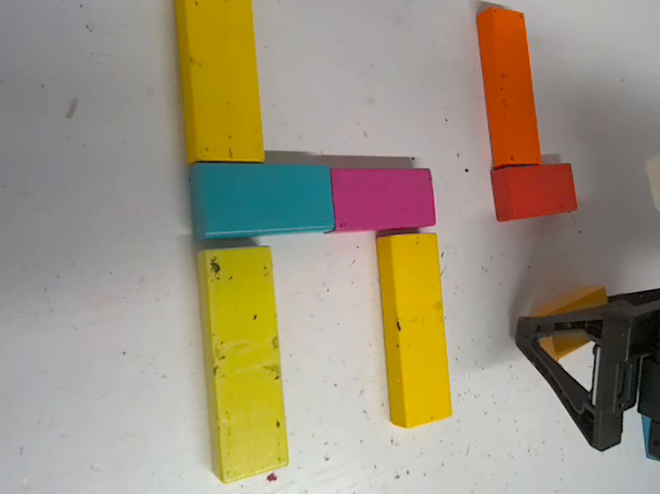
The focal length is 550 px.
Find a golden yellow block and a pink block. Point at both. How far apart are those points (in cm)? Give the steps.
Golden yellow block: at (214, 6), depth ~ 23.1 cm
Pink block: at (378, 198), depth ~ 27.0 cm
Difference in the image plane ~ 9.8 cm
Depth difference = 27.0 - 23.1 = 3.9 cm
Distance = sqrt(difference in the image plane**2 + depth difference**2) = sqrt(9.8**2 + 3.9**2) = 10.5 cm
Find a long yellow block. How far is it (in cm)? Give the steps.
Pixel: (406, 253)
Edges: (384, 332), (444, 328)
Apparent span = sqrt((444 - 384)**2 + (332 - 328)**2) = 60 px
Real span ~ 3.1 cm
Distance from the camera = focal length * real span / apparent span = 550 * 3.1 / 60 = 28.4 cm
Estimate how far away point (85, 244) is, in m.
0.210
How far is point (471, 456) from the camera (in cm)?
30.8
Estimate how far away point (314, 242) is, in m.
0.264
